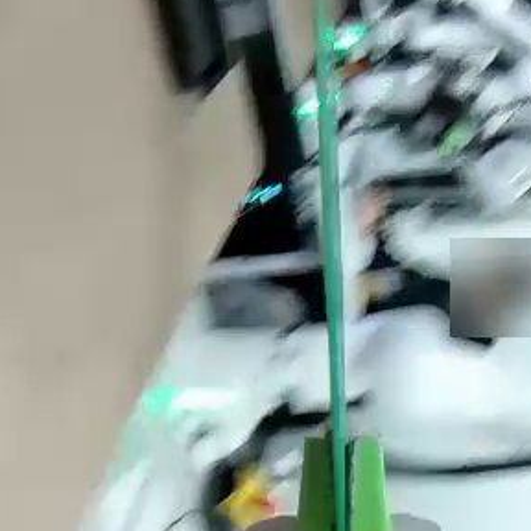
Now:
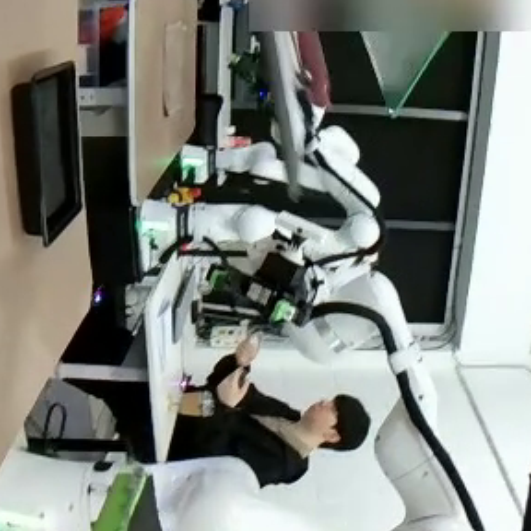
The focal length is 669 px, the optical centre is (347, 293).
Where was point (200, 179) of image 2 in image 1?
[354, 57]
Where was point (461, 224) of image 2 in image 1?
out of view
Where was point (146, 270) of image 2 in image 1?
[310, 152]
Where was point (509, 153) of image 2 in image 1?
out of view
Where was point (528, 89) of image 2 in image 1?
out of view
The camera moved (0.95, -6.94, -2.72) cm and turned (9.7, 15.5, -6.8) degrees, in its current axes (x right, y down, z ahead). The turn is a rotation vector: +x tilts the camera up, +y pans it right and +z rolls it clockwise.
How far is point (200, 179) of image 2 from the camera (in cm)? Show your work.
In image 1: (354, 57)
Lens distortion: too large to triangulate
Estimated depth: about 254.0 cm
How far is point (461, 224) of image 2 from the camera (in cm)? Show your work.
In image 1: out of view, so can't triangulate
Estimated depth: about 510.4 cm
